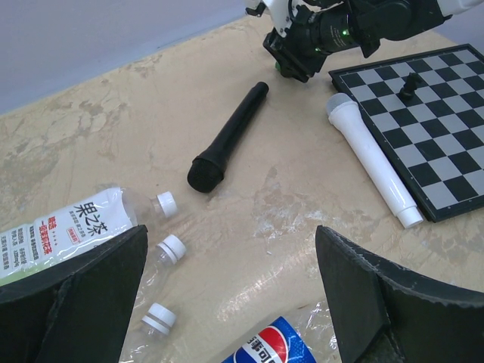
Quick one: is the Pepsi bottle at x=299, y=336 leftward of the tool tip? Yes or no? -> no
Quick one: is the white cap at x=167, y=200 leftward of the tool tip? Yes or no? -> yes
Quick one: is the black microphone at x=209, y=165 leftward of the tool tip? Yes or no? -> yes
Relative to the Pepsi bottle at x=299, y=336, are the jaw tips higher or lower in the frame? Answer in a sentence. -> The jaw tips are higher in the frame.
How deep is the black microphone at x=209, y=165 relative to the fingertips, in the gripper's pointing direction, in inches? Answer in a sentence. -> Only counting the approach direction, the black microphone at x=209, y=165 is forward of the fingertip plane by 7.9 in.
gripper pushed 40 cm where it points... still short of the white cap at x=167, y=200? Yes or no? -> no
